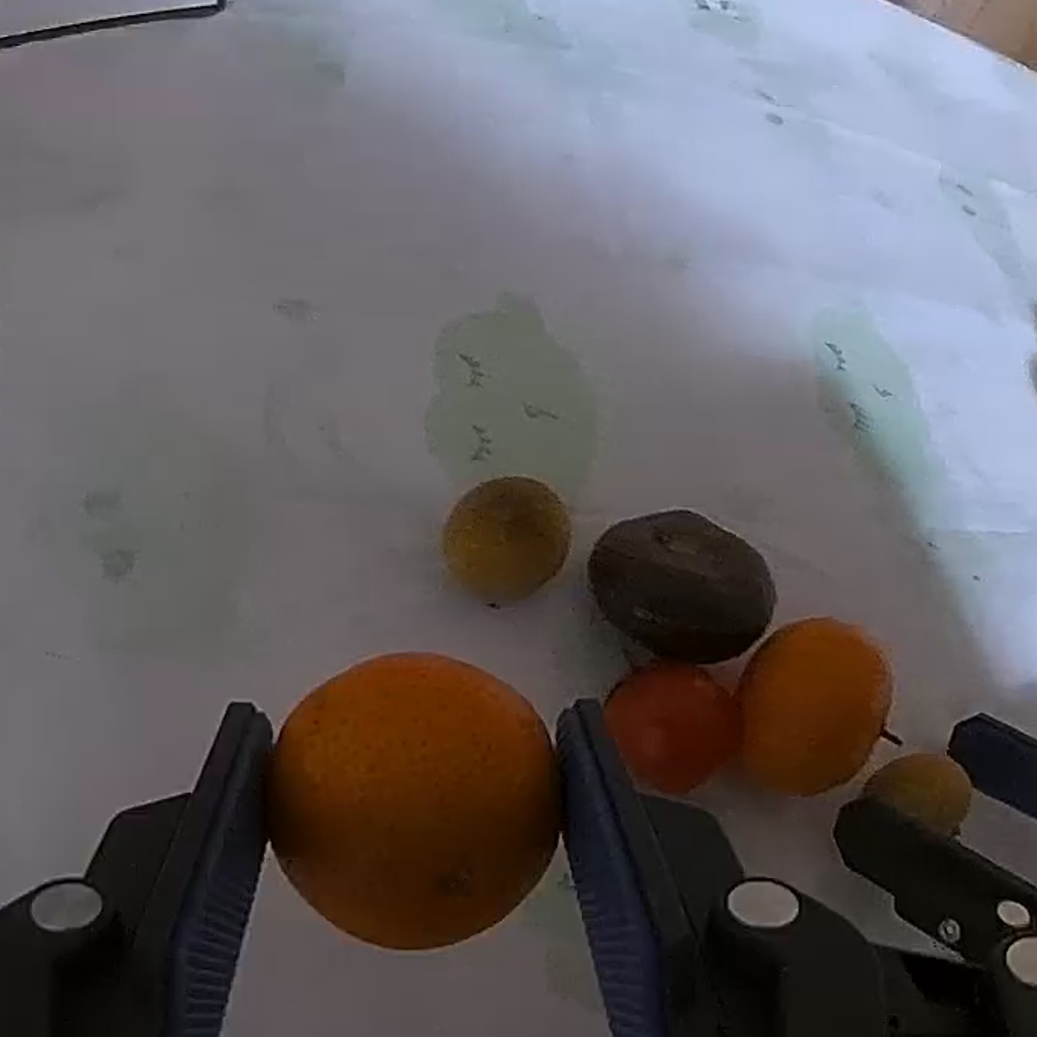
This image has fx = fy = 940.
Query: To get the dark brown fruit at column 672, row 578 over to the orange at column 410, row 772, would it have to go right or left in the image?
Result: Left
Query: Would you say the dark brown fruit at column 672, row 578 is narrower than 10 cm? Yes or no?
Result: Yes
Query: Considering only the vertical axis of the image, is the orange at column 410, row 772 down or up from the dark brown fruit at column 672, row 578?
Result: Down
Query: In the image, should the orange at column 410, row 772 move up or down to reach the small yellow fruit at column 503, row 544?
Result: Up
